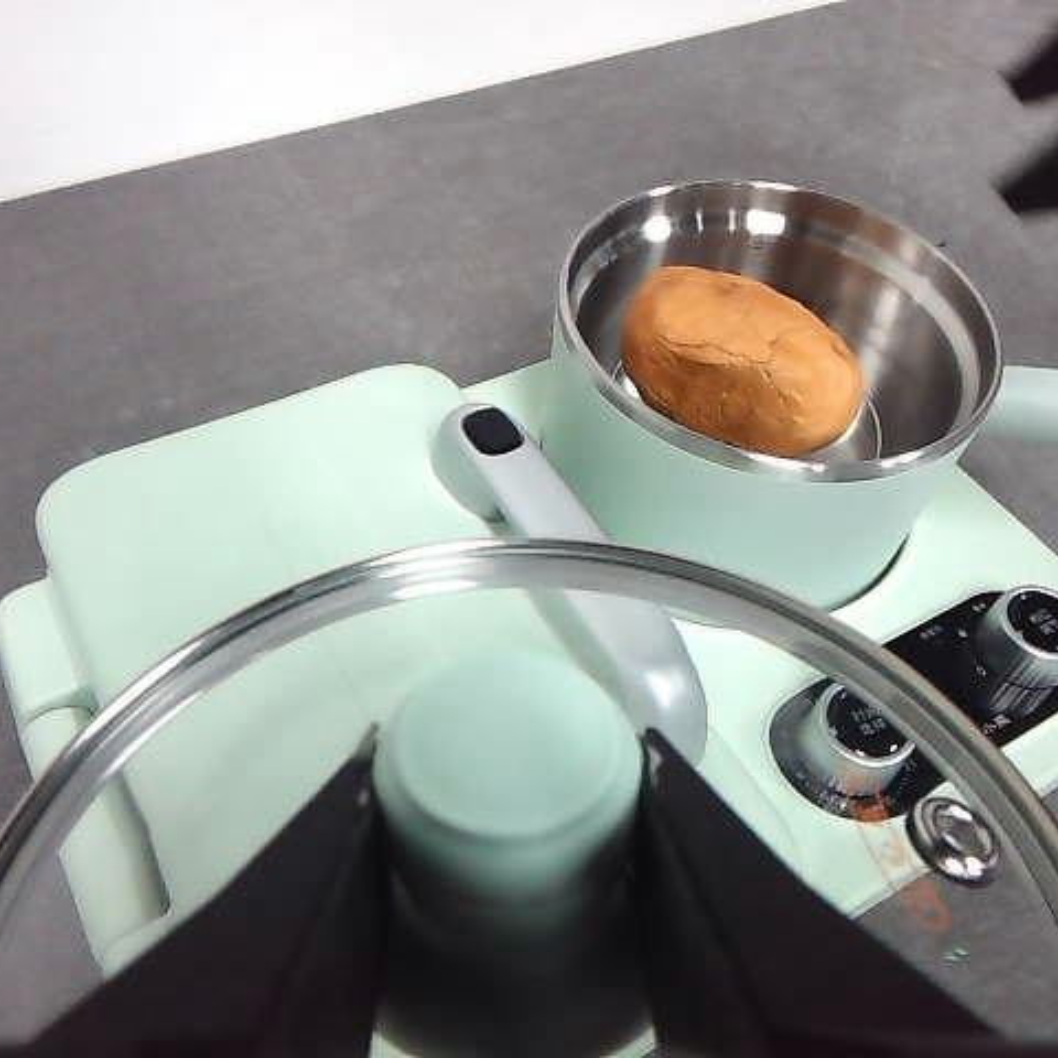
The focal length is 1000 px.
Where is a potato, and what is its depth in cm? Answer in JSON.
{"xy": [741, 360], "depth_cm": 35.5}
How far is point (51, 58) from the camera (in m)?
0.563
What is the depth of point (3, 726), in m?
0.391
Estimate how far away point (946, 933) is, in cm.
35.3
